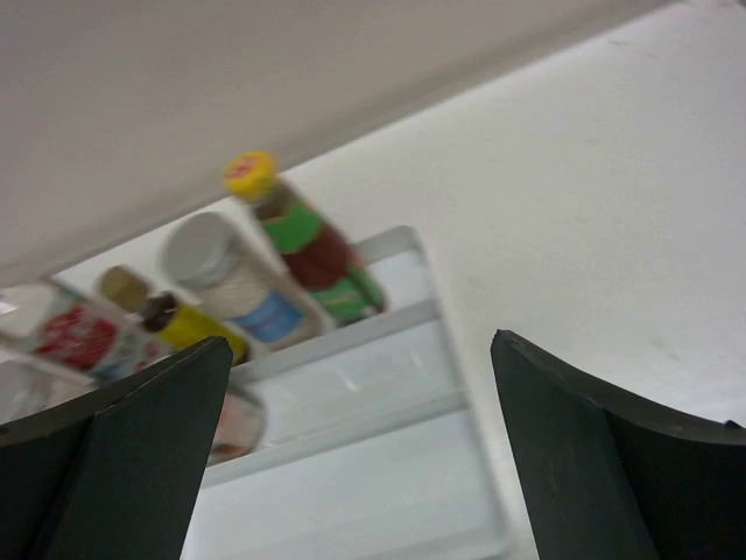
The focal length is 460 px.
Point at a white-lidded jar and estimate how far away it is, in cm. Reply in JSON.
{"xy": [205, 257], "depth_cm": 30.8}
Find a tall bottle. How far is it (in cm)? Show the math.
Position in the image: (322, 263)
Opposite edges: (281, 255), (327, 220)
Size in the image = √((327 − 281)² + (255 − 220)²) = 58 px
True size ≈ 4.0 cm
Depth = focal length × true size / size in the image = 460 × 4.0 / 58 = 31.7 cm
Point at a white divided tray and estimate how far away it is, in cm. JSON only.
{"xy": [368, 467], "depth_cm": 35.0}
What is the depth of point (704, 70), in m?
0.422
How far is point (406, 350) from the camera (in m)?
0.388
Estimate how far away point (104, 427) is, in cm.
8.0
